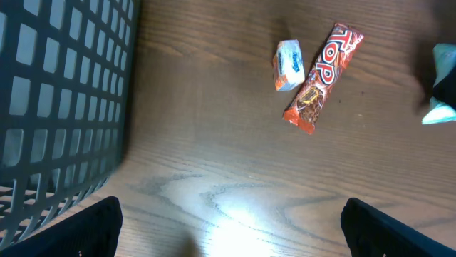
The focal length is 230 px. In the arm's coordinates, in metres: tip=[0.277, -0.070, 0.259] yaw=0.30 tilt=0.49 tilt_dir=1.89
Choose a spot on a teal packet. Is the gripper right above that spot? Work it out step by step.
Teal packet: at (440, 114)
Where the gripper would land: (230, 157)
Offset right in the picture ~ 0.291 m
Offset up in the picture ~ 0.065 m
Picture right, in the arm's axes = (cos(yaw), sin(yaw)) = (cos(0.30), sin(0.30)) = (0.955, 0.296)
Picture up, in the arm's axes = (-sin(yaw), cos(yaw)) = (-0.296, 0.955)
Move = offset right * picture right + offset up * picture up = 0.291 * (0.955, 0.296) + 0.065 * (-0.296, 0.955) = (0.259, 0.148) m
Target = tip + move = (0.277, -0.070) + (0.259, 0.148) = (0.536, 0.078) m
Distance to move = sqrt(0.259**2 + 0.148**2) = 0.298 m
Lined up (within 0.02 m)? 0.298 >= 0.02, so no
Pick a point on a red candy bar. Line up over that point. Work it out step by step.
Red candy bar: at (301, 113)
Where the gripper would land: (230, 157)
Offset right in the picture ~ 0.104 m
Offset up in the picture ~ 0.066 m
Picture right, in the arm's axes = (cos(yaw), sin(yaw)) = (cos(0.30), sin(0.30)) = (0.955, 0.296)
Picture up, in the arm's axes = (-sin(yaw), cos(yaw)) = (-0.296, 0.955)
Move = offset right * picture right + offset up * picture up = 0.104 * (0.955, 0.296) + 0.066 * (-0.296, 0.955) = (0.080, 0.094) m
Target = tip + move = (0.277, -0.070) + (0.080, 0.094) = (0.357, 0.024) m
Distance to move = sqrt(0.080**2 + 0.094**2) = 0.123 m
Lined up already (within 0.02 m)? 0.123 >= 0.02, so no
